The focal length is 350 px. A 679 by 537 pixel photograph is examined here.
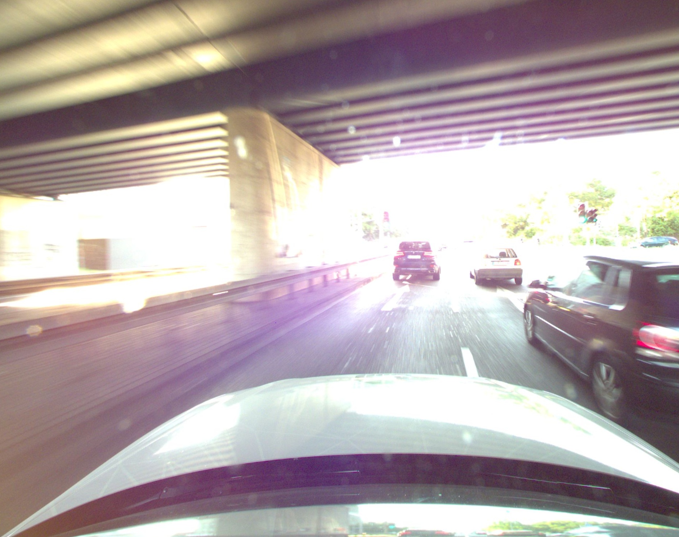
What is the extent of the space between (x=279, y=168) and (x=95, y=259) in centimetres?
2554

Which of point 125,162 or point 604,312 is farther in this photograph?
point 125,162

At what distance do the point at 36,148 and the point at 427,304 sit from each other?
573 inches

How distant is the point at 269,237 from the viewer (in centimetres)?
911

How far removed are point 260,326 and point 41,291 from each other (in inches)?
271

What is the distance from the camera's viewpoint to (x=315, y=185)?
12.2 m

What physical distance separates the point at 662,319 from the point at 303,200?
9.98 meters

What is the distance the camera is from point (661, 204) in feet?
121

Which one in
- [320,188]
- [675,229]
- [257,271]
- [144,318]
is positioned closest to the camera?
[144,318]

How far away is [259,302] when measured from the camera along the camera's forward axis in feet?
28.6

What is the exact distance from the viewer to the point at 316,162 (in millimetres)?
12384

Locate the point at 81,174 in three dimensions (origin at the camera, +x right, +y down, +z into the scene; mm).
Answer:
(-12783, -4704, 18789)

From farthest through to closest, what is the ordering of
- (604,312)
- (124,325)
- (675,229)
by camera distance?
1. (675,229)
2. (124,325)
3. (604,312)

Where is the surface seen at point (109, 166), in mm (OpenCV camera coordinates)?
(-9914, -4454, 16174)

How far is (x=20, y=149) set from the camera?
13.5 m

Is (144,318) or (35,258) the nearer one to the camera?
(144,318)

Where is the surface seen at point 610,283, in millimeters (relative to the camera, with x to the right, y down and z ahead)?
(2441, 136, 2906)

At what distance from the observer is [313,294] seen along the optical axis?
32.4 feet

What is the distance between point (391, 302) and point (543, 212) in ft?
207

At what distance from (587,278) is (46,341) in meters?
5.10

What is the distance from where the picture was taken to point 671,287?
7.35ft

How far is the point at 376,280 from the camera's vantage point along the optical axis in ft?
47.5

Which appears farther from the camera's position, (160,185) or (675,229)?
(675,229)
